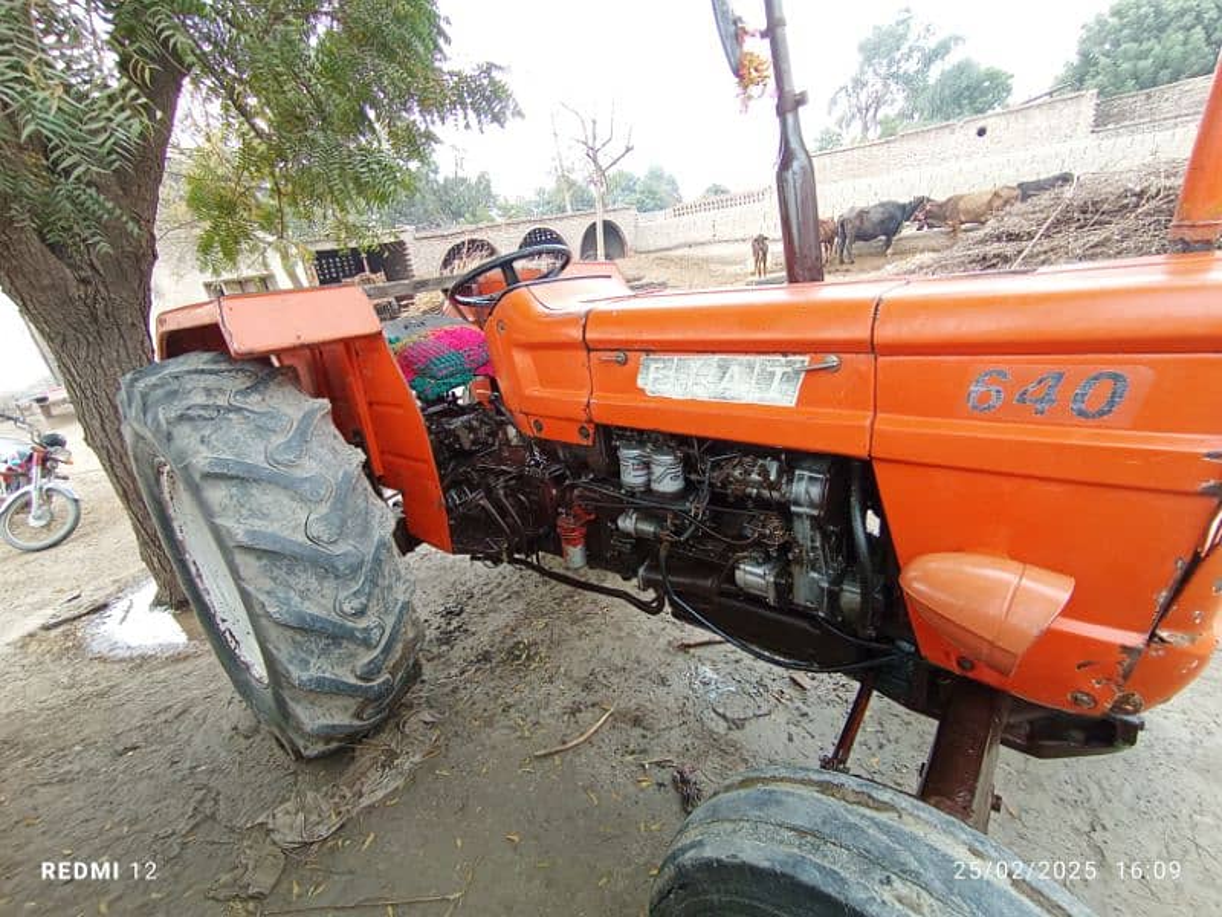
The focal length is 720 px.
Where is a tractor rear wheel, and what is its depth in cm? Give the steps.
Position in the image: (275, 543)
Opposite edges: (181, 356), (367, 729)
Size in pixels = sqrt((367 - 181)^2 + (729 - 356)^2) = 417 px
Real size ≈ 118.5 cm
Distance = focal length * real size / size in pixels = 720 * 118.5 / 417 = 204.6 cm
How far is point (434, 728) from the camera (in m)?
2.511
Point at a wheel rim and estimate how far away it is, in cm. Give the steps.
Position in the image: (213, 575)
Opposite edges: (162, 465), (261, 683)
Size in pixels = sqrt((261 - 162)^2 + (683 - 465)^2) = 239 px
Real size ≈ 77.0 cm
Distance = focal length * real size / size in pixels = 720 * 77.0 / 239 = 232.0 cm
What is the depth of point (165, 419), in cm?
201.7
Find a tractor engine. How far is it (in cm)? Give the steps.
Position in the image: (682, 524)
Opposite edges: (439, 460), (892, 584)
Size in pixels = sqrt((892 - 439)^2 + (584 - 460)^2) = 470 px
Real size ≈ 137.8 cm
Distance = focal length * real size / size in pixels = 720 * 137.8 / 470 = 211.1 cm
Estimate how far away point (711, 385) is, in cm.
189.1
